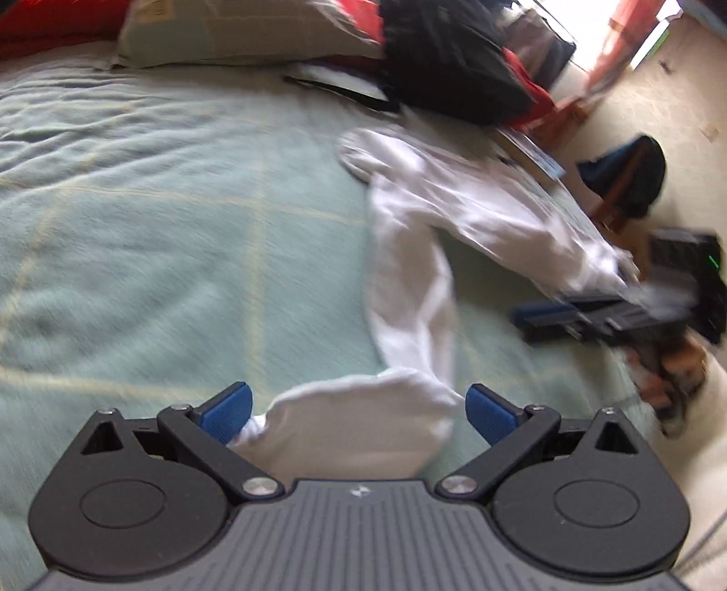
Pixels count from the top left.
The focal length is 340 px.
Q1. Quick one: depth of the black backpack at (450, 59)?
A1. 44.7 centimeters

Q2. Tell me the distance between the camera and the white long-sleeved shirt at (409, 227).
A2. 26.0 centimeters

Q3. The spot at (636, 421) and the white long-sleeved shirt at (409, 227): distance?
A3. 41.1 centimeters

